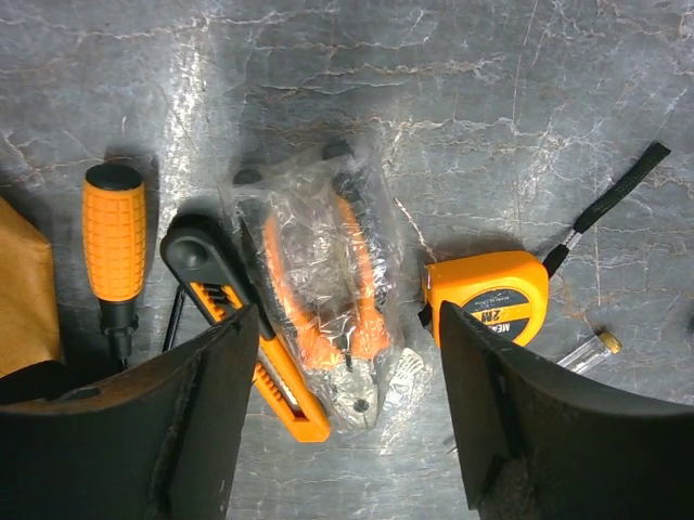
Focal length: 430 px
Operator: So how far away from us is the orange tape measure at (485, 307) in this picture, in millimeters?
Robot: 203 mm.
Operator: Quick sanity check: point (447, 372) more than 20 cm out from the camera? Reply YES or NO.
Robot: NO.
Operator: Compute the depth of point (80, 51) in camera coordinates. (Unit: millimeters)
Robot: 143 mm.
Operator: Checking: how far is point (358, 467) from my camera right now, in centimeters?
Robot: 29.2 cm.
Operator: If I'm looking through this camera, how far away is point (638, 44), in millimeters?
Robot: 168 mm.
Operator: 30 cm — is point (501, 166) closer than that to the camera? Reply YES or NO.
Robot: YES.
